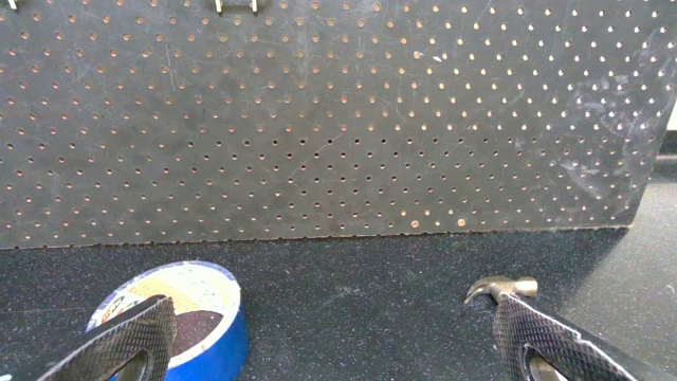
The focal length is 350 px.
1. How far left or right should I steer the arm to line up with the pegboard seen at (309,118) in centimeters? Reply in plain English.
3.1 cm left to line up with the pegboard seen at (309,118).
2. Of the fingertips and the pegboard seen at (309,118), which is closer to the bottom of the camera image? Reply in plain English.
The fingertips are closer to the bottom edge than the pegboard seen at (309,118).
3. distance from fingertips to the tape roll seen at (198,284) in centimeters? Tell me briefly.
Estimated at 20.2 cm.
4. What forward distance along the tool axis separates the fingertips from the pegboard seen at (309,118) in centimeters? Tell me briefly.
Roughly 25.2 cm ahead of the tips.
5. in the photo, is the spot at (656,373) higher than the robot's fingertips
No.
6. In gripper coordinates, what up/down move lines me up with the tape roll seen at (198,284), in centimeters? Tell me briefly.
The gripper should go 11.4 cm down.
